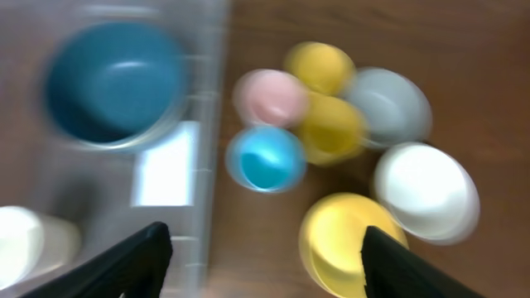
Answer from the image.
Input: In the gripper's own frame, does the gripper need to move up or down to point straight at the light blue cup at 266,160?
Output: It's down.
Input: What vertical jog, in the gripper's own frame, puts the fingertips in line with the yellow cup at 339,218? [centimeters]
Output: It's 16.9 centimeters down.
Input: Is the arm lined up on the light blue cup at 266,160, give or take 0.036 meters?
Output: nope
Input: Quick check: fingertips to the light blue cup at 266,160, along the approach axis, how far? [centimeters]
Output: 22.9 centimeters.
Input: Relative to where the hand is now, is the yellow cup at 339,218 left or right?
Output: From what I can see, right.
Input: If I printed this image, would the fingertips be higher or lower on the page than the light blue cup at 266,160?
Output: In the image, the fingertips appear lower than the light blue cup at 266,160.
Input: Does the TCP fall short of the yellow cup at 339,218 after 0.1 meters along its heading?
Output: yep
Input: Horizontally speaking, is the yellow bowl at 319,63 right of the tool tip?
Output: yep
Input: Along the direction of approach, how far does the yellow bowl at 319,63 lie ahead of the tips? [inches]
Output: 12.4 inches.
